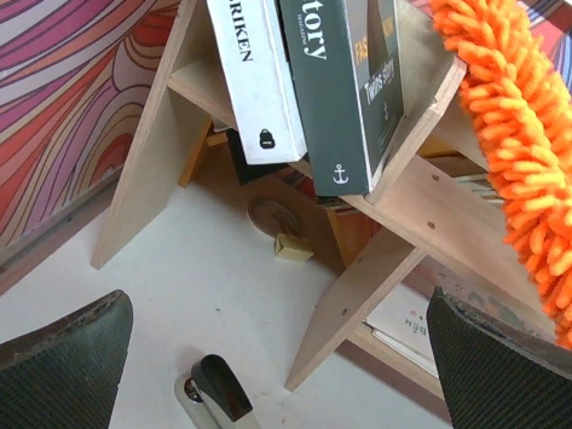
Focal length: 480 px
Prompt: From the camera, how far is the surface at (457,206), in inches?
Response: It's 18.0 inches away.

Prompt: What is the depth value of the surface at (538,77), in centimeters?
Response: About 33.6 centimeters.

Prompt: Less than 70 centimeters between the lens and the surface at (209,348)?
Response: yes

